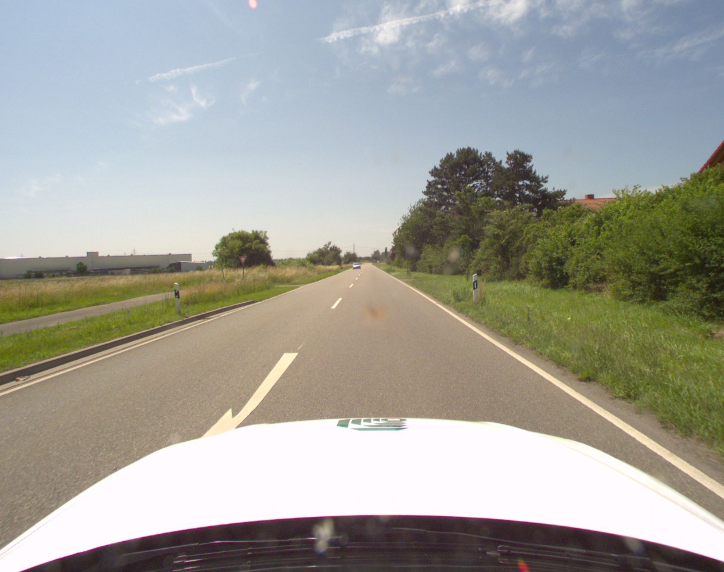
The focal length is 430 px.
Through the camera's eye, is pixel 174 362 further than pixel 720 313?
No

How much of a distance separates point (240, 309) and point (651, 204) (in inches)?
639

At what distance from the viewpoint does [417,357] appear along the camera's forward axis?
6757 mm

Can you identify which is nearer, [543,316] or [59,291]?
[543,316]

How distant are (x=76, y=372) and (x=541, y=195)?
3366cm

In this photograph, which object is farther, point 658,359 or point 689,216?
point 689,216

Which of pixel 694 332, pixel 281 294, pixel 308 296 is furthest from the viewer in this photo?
pixel 281 294

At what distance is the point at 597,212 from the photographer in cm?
1748

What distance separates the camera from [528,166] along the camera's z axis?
34.6 metres

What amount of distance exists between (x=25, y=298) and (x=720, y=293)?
24.0 m

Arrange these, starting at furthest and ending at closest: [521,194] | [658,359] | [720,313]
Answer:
[521,194] > [720,313] > [658,359]

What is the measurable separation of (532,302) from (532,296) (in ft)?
5.99

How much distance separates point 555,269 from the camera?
1780 centimetres

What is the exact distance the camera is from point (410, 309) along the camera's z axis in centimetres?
1350

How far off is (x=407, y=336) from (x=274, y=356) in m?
2.89

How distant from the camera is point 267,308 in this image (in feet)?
51.2

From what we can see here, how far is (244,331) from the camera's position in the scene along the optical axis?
1004cm

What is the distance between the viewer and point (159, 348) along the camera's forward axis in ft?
28.2

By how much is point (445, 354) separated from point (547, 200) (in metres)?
29.8

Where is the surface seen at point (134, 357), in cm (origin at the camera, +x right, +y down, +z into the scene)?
(-404, 123, 770)

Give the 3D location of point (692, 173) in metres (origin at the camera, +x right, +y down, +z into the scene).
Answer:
(12.38, -4.17, 15.58)

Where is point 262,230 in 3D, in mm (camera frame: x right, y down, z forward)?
(-11769, -6590, 50193)

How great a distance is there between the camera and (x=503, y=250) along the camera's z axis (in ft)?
88.4
